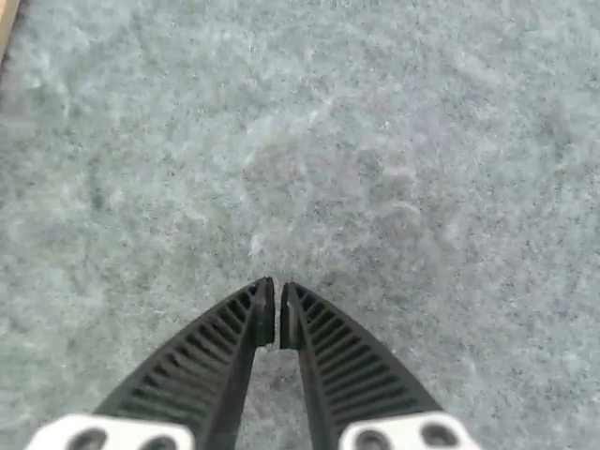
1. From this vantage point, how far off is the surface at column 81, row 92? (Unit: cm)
17.0 cm
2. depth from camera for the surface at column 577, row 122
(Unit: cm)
23.0 cm
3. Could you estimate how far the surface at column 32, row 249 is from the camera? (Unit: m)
0.148 m
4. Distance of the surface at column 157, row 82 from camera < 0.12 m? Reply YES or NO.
NO
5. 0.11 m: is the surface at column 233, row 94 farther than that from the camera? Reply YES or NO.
YES
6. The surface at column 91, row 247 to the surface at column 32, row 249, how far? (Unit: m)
0.019 m
